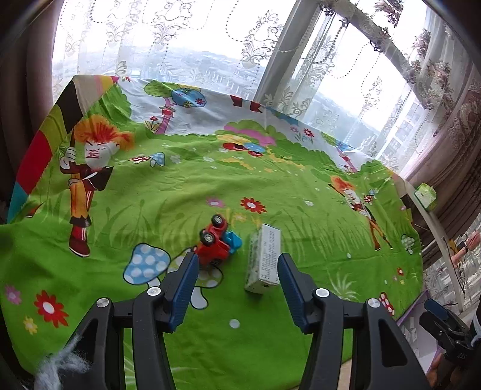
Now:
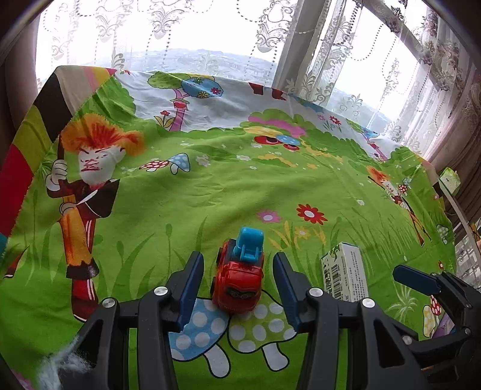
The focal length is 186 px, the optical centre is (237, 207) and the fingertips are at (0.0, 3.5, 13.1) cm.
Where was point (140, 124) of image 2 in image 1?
[132, 126]
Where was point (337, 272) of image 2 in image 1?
[256, 244]
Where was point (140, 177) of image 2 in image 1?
[128, 166]
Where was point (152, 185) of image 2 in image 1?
[135, 172]
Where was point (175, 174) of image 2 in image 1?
[153, 167]
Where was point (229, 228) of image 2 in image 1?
[182, 206]
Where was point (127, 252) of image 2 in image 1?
[112, 214]
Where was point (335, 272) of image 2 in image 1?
[255, 245]
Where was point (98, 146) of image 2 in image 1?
[99, 141]
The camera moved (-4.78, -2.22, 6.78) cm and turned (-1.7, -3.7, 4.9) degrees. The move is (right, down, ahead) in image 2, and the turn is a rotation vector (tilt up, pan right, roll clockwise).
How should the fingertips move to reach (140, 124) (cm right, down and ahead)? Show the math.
Same point in image 1: (132, 126)
Lens distortion: too large to triangulate
Depth ≈ 23.4 cm
Right of the camera ≈ -14.7 cm
Down from the camera ≈ -12.6 cm
Offset = (right, down, depth) − fingertips = (-14.7, -12.6, 23.4) − (0.0, 3.5, 13.1) = (-14.7, -16.1, 10.3) cm
Would the fingertips close on that exact spot? no
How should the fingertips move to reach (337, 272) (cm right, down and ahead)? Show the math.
Same point in image 1: (256, 244)
Lens distortion: too large to triangulate
Depth ≈ 13.5 cm
Right of the camera ≈ 8.5 cm
Down from the camera ≈ 5.5 cm
Offset = (right, down, depth) − fingertips = (8.5, 5.5, 13.5) − (0.0, 3.5, 13.1) = (8.5, 2.0, 0.4) cm
Would the fingertips close on that exact spot? no
